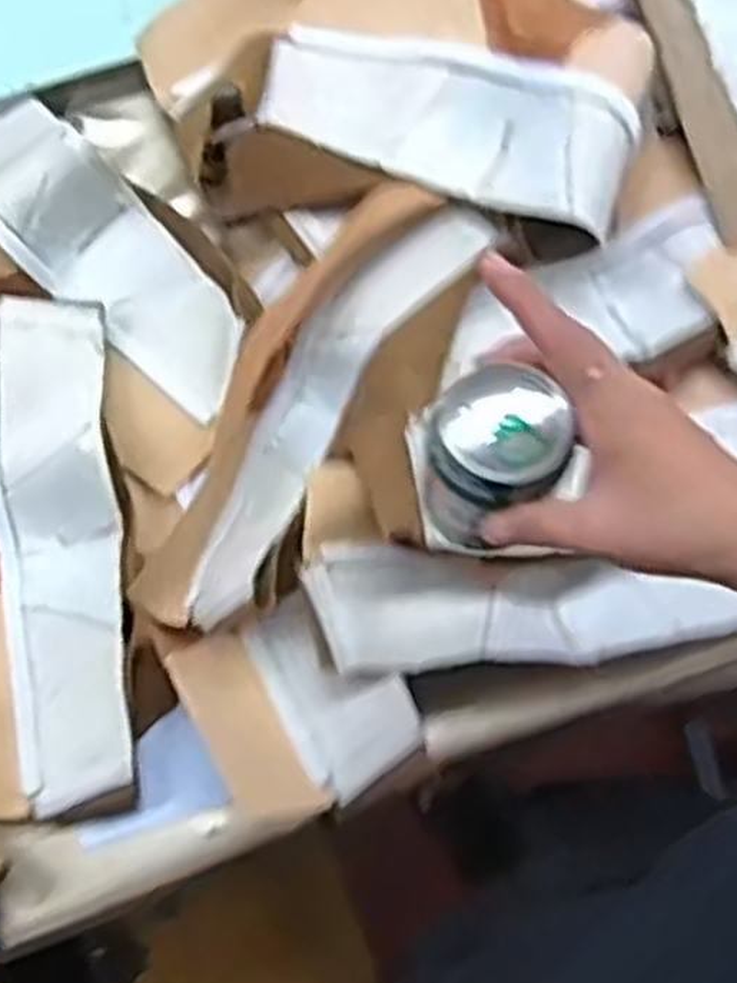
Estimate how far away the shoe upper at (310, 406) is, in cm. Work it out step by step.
Opposite edges: (435, 197), (152, 618)
True span ≈ 31.8 cm
Apparent span = sqrt((435 - 152)^2 + (618 - 197)^2) = 507 px
Focal length ≈ 1130 px
Depth = focal length * true span / apparent span = 1130 * 31.8 / 507 = 70.9 cm
